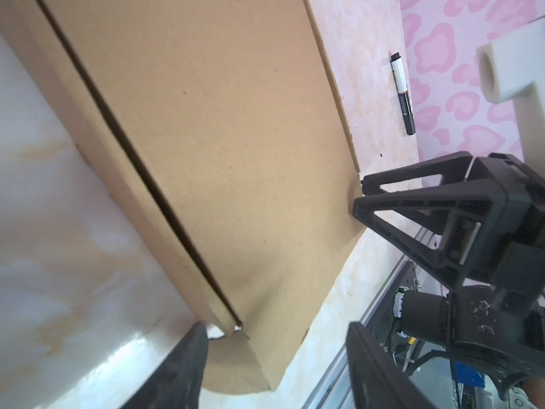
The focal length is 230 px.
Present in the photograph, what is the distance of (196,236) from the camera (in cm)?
9.1

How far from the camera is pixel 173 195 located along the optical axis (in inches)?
3.37

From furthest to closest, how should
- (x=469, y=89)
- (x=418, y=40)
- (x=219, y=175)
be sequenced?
(x=418, y=40) > (x=469, y=89) > (x=219, y=175)

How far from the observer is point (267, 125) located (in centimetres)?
12.2

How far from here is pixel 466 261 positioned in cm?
13.5

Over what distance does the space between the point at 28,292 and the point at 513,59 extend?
0.249 m

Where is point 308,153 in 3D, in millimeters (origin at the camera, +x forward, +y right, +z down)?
(146, 23, -30)

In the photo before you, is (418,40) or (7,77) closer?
(7,77)

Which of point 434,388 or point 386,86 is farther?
point 434,388

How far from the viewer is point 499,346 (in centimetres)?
24.1

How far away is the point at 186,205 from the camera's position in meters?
0.089

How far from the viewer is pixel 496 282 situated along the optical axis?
12.9 centimetres

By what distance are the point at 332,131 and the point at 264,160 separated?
0.073 metres

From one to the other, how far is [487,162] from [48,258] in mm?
258

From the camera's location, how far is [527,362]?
0.754 feet

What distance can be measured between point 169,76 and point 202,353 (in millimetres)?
99

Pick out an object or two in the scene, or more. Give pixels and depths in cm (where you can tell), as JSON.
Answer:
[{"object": "black marker pen", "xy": [403, 95], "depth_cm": 43.0}, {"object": "notch", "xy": [359, 193]}]

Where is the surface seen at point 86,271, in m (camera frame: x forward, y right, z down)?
(0.108, -0.087, 0.029)
